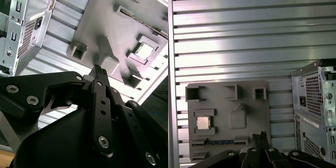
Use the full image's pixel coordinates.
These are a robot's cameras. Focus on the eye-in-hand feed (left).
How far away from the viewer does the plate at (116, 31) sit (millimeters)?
331 millimeters.
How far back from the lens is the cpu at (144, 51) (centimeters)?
34.2 centimeters.
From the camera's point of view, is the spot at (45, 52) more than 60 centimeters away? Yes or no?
No.
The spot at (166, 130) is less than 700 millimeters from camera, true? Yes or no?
No.
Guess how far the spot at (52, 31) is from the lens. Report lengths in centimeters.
34.3 centimeters.
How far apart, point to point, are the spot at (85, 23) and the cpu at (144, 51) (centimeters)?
16.3 centimeters.
